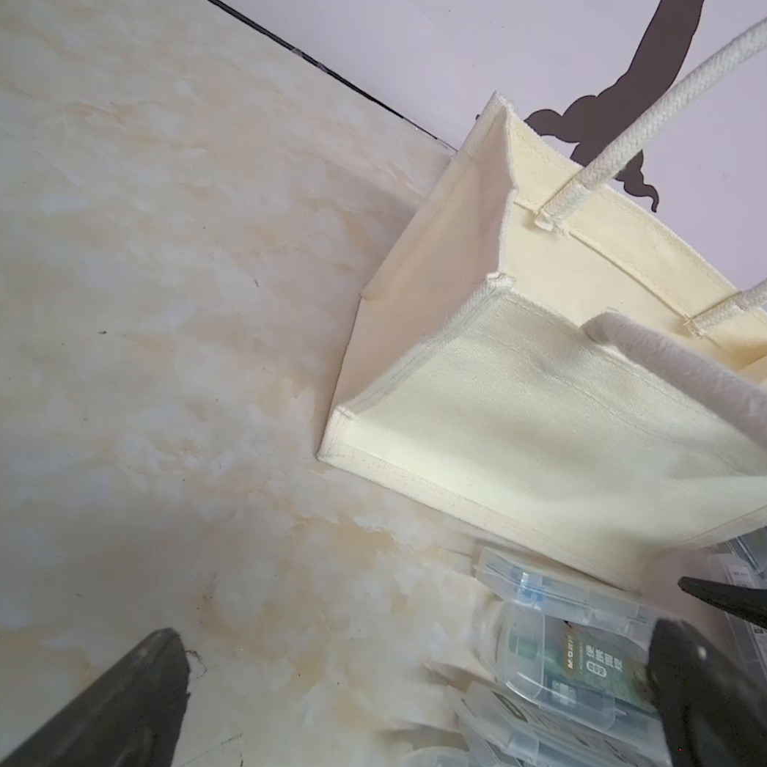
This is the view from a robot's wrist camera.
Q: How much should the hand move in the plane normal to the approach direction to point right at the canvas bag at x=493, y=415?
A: 3.7cm right; 2.7cm down
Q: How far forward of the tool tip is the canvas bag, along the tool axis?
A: 13.3cm
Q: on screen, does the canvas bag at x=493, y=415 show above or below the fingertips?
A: above
